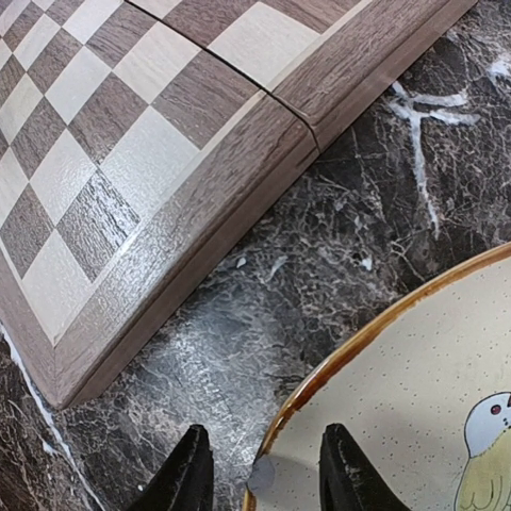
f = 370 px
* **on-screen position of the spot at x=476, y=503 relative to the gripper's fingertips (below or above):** below
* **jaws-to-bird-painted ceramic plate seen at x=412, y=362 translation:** 4.3 cm to the right, 1.7 cm up, 1.3 cm forward
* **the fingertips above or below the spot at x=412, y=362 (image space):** below
